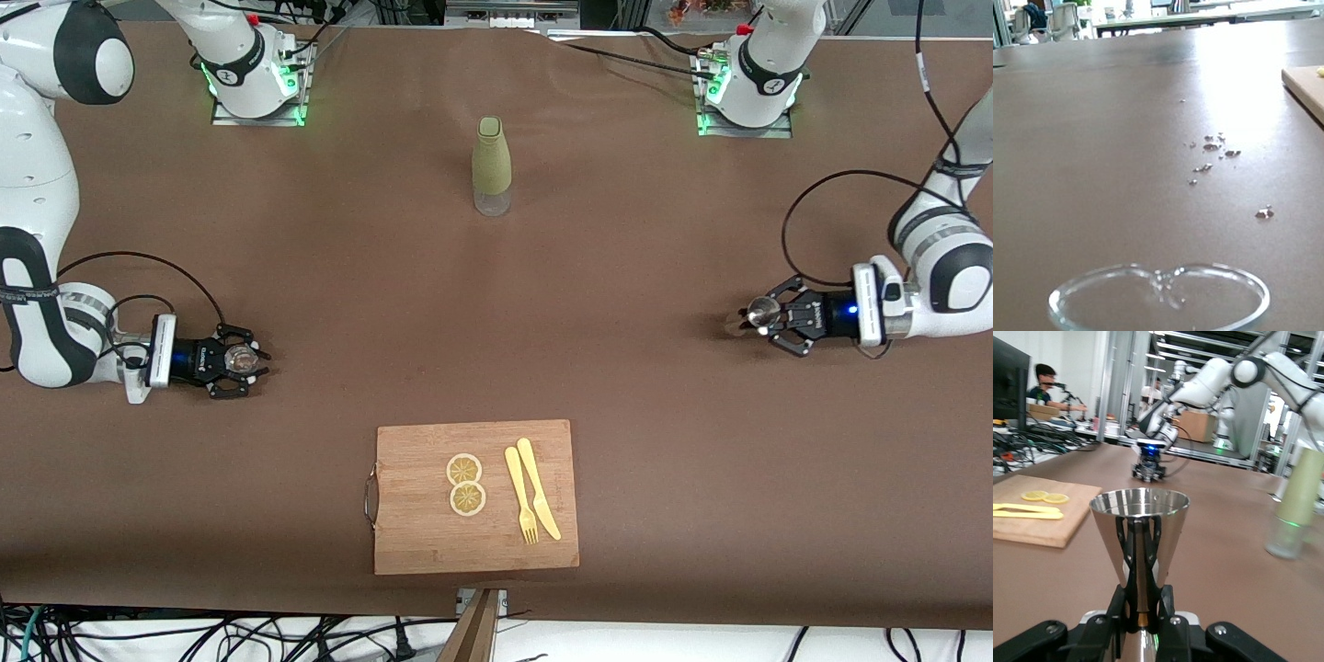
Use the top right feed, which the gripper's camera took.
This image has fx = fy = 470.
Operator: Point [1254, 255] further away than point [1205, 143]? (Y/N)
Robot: N
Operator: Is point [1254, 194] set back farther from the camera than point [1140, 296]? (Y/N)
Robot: Y
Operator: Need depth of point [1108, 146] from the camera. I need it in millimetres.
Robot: about 444 mm
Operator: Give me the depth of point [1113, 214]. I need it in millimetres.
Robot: about 299 mm
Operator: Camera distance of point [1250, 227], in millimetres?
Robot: about 260 mm
